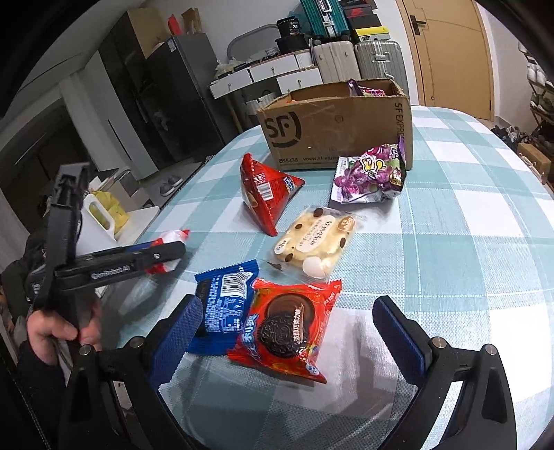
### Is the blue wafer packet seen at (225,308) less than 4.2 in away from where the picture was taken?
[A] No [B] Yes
[A] No

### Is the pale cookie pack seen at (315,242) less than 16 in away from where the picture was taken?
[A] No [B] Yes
[B] Yes

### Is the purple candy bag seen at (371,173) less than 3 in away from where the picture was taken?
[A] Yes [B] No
[B] No

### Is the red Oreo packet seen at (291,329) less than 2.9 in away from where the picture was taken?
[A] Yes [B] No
[B] No

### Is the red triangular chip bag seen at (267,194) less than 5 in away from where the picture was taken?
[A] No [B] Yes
[A] No

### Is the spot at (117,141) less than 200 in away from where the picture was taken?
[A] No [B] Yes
[B] Yes

